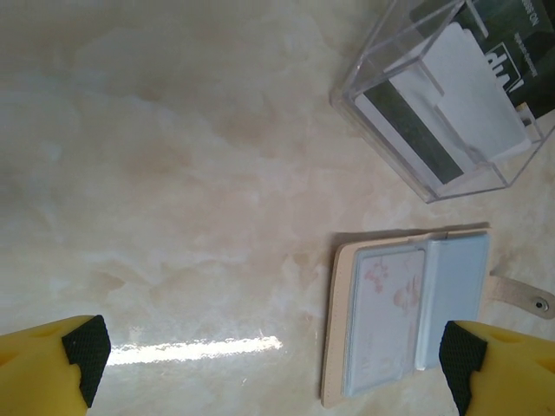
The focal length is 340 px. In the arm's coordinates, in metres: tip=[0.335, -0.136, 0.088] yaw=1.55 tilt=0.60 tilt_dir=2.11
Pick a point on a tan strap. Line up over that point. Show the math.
Tan strap: pixel (521, 294)
Going straight down, the gripper lands at: (192, 263)
Offset right in the image ≈ 0.255 m
Offset up in the image ≈ -0.057 m
Image right, in the arm's axes = (cos(yaw), sin(yaw)) = (cos(1.55), sin(1.55)) = (0.021, 1.000)
Image up, in the arm's axes = (-sin(yaw), cos(yaw)) = (-1.000, 0.021)
Move = offset right · image right + offset up · image up = 0.255 · (0.021, 1.000) + (-0.057) · (-1.000, 0.021) = (0.062, 0.254) m
Goal = tip + move = (0.335, -0.136) + (0.062, 0.254) = (0.397, 0.118) m
Distance to move = √(0.062² + 0.254²) = 0.261 m
Lined up already (within 0.02 m)? 0.261 ≥ 0.02, so no
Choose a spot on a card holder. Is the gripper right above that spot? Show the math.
Card holder: pixel (408, 321)
Going straight down, the gripper lands at: (192, 263)
Offset right in the image ≈ 0.140 m
Offset up in the image ≈ -0.058 m
Image right, in the arm's axes = (cos(yaw), sin(yaw)) = (cos(1.55), sin(1.55)) = (0.021, 1.000)
Image up, in the arm's axes = (-sin(yaw), cos(yaw)) = (-1.000, 0.021)
Move = offset right · image right + offset up · image up = 0.140 · (0.021, 1.000) + (-0.058) · (-1.000, 0.021) = (0.061, 0.139) m
Goal = tip + move = (0.335, -0.136) + (0.061, 0.139) = (0.396, 0.003) m
Distance to move = √(0.061² + 0.139²) = 0.152 m
Lined up (within 0.02 m)? 0.152 ≥ 0.02, so no
